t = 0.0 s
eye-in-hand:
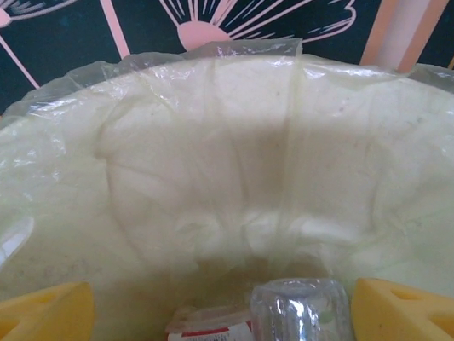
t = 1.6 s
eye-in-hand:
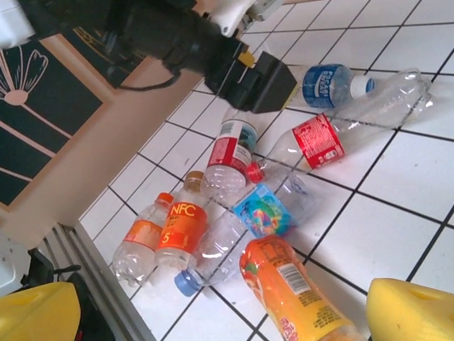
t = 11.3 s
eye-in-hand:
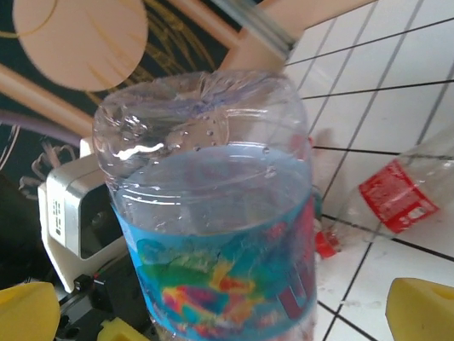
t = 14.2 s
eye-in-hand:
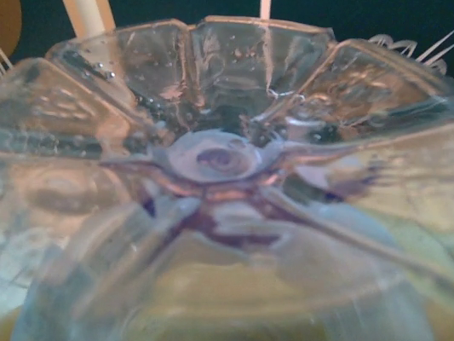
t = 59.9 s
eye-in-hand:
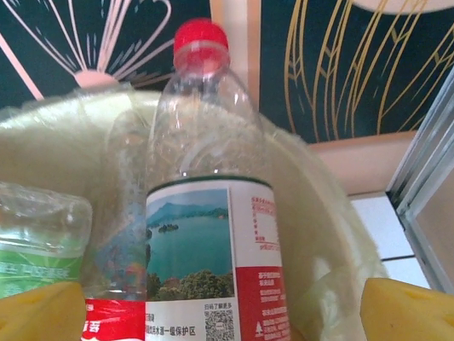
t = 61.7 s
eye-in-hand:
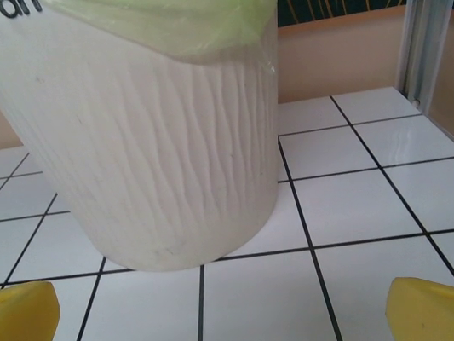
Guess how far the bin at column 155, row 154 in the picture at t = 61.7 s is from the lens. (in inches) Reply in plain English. Measured from the camera, the bin at column 155, row 154 in the picture at t = 61.7 s is 8.7 inches away.
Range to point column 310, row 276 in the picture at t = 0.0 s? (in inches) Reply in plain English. The camera sees point column 310, row 276 in the picture at t = 0.0 s at a depth of 10.1 inches.
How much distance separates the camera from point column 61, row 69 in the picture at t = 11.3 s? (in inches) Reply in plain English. Point column 61, row 69 in the picture at t = 11.3 s is at a depth of 25.8 inches.
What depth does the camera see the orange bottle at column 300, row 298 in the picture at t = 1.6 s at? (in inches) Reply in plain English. The orange bottle at column 300, row 298 in the picture at t = 1.6 s appears at a camera distance of 12.0 inches.
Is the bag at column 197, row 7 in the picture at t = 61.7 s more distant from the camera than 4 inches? Yes.
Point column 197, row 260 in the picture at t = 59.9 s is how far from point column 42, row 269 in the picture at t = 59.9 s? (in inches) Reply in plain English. The straight-line distance between point column 42, row 269 in the picture at t = 59.9 s and point column 197, row 260 in the picture at t = 59.9 s is 2.6 inches.
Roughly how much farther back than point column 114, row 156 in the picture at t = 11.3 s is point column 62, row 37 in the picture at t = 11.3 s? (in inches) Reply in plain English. Compared with point column 114, row 156 in the picture at t = 11.3 s, point column 62, row 37 in the picture at t = 11.3 s is farther from the lens by 21.5 inches.
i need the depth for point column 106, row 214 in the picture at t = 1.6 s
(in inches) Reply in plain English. From where the picture was taken, point column 106, row 214 in the picture at t = 1.6 s is about 27.0 inches away.
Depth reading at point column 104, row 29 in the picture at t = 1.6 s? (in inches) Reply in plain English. The estimated depth of point column 104, row 29 in the picture at t = 1.6 s from the camera is 11.1 inches.
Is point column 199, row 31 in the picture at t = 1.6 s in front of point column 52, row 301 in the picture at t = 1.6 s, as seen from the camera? No.
